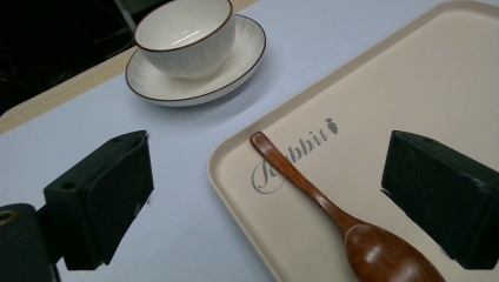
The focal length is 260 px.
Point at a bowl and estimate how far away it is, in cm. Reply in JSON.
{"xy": [184, 35], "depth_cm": 32.5}
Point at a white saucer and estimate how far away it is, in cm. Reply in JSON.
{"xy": [165, 91], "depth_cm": 31.6}
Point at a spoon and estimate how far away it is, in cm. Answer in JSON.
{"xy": [385, 261], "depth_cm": 15.4}
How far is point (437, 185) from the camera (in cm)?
7.2
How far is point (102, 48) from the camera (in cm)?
175.1
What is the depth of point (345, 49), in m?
0.312
